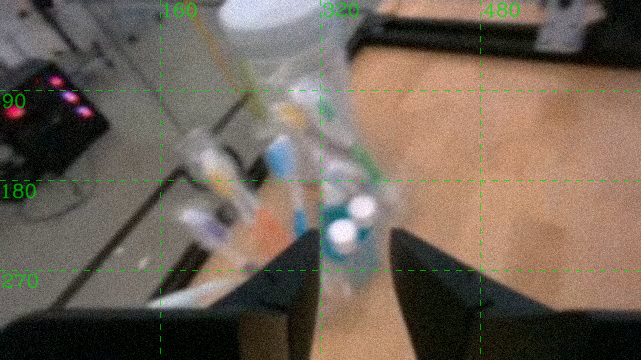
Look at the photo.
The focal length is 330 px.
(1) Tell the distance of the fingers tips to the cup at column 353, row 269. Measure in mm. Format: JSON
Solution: {"value_mm": 200}
